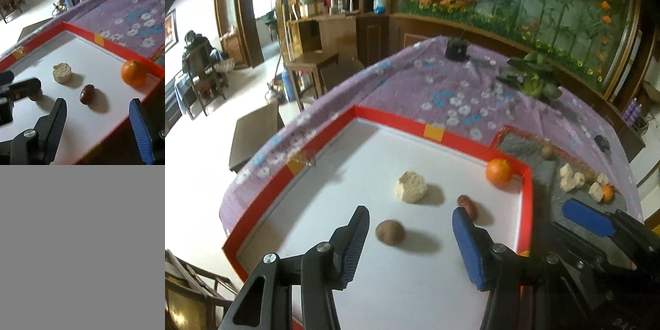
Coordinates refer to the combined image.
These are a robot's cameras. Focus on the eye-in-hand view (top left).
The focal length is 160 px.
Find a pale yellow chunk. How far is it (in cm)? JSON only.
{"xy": [62, 72], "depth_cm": 23.3}
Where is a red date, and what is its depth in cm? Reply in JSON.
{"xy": [87, 94], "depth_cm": 19.8}
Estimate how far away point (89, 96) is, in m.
0.198
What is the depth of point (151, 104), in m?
0.184
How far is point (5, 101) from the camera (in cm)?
9.8
